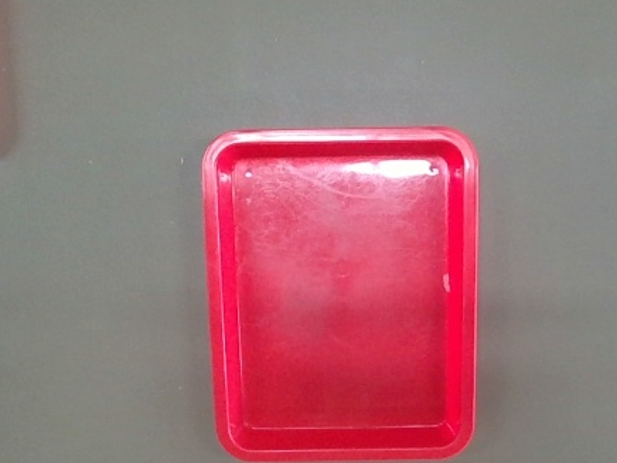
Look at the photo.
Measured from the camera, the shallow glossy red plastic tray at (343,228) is 56.0 centimetres away.
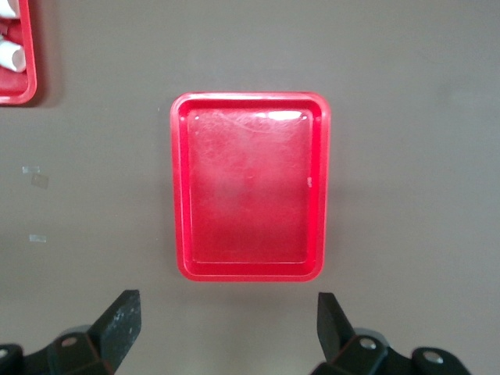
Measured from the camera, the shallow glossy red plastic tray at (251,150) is 53.8 centimetres away.
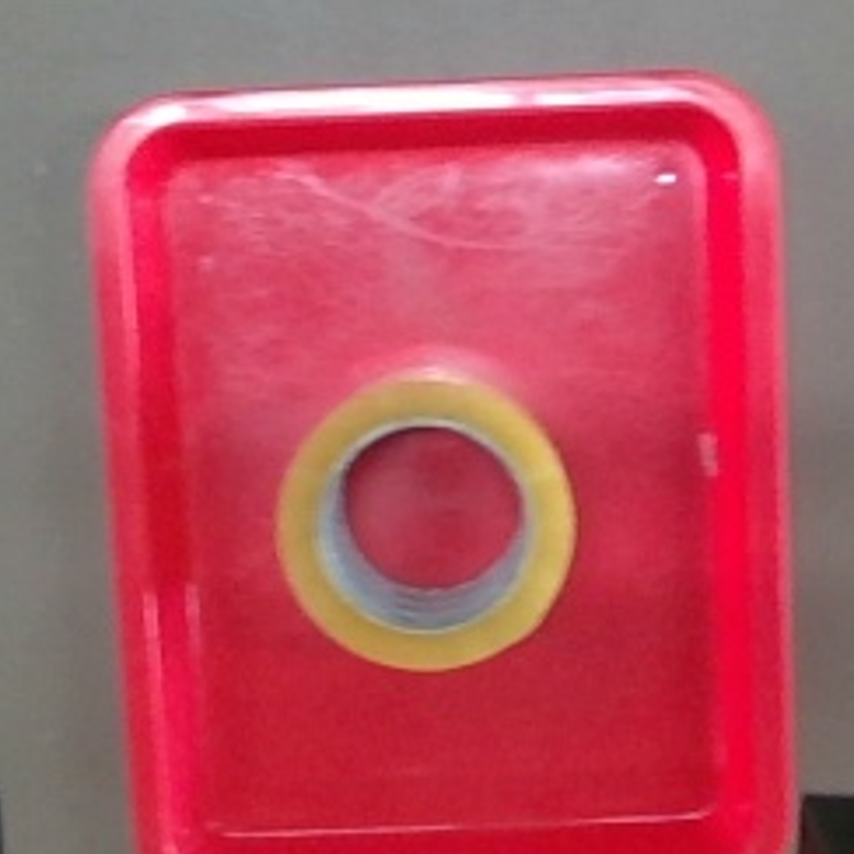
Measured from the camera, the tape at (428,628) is 51.5 centimetres away.
